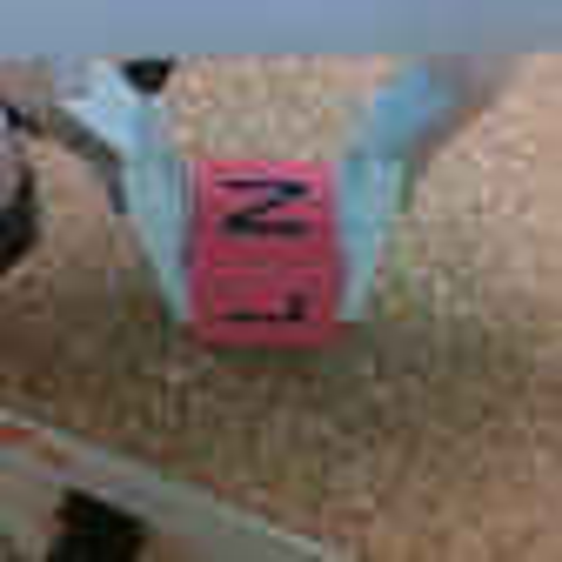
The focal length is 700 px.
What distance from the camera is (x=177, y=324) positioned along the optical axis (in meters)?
0.185

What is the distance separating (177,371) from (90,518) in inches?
2.37

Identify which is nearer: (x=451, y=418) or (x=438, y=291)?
(x=451, y=418)

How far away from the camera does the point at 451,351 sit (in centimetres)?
18.9

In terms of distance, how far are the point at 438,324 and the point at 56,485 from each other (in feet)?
0.386

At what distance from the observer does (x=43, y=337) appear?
180mm

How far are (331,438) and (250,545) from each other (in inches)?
1.35

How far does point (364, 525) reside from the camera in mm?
160

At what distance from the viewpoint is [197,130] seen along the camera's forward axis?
22.9 centimetres

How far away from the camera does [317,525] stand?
160 mm

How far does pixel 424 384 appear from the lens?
0.596ft

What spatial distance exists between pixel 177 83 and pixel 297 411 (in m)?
0.127

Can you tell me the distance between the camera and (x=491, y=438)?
17.5cm

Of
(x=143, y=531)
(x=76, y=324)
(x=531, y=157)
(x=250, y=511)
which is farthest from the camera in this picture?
(x=531, y=157)

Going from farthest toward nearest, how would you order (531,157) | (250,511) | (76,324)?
(531,157), (76,324), (250,511)

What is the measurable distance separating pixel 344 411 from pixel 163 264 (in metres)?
0.057

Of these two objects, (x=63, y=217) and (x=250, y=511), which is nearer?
(x=250, y=511)

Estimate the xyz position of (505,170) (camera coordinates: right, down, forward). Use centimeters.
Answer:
(7.1, -3.6, 23.1)

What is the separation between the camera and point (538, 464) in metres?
0.172

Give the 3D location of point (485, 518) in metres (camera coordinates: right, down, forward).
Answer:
(0.045, 0.055, 0.163)

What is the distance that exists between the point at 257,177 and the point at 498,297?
3.10 inches

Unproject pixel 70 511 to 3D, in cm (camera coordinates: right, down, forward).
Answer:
(-6.2, 6.6, 20.4)

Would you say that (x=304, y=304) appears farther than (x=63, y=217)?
No
